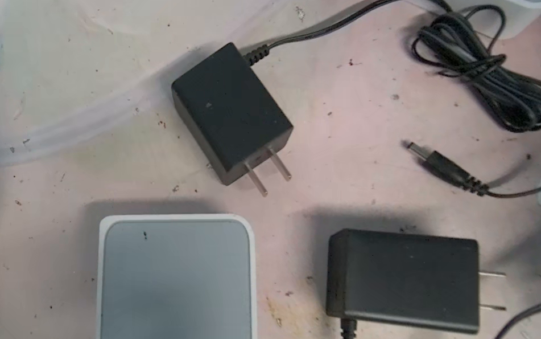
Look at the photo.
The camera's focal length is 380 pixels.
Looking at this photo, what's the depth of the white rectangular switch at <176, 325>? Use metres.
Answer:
0.154m.
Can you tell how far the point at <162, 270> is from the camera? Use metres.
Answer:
0.159m.
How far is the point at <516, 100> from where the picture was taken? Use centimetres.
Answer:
20.9cm.
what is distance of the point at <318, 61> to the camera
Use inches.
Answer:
8.7in.
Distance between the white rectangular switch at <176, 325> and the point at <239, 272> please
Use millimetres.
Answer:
35mm.
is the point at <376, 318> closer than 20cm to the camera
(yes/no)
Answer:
Yes.
